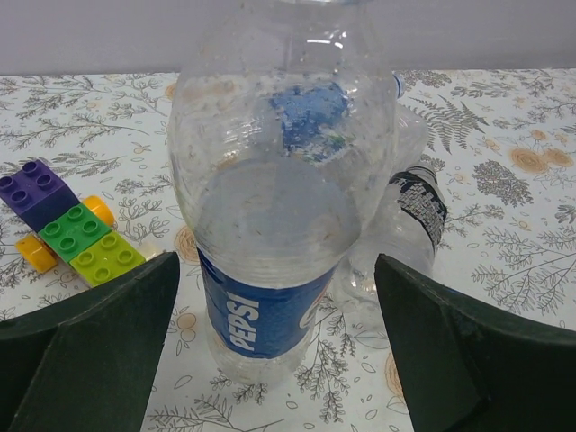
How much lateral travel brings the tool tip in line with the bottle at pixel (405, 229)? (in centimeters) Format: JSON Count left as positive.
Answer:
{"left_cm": -8.4}
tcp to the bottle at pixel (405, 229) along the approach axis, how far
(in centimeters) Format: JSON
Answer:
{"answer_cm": 6.3}
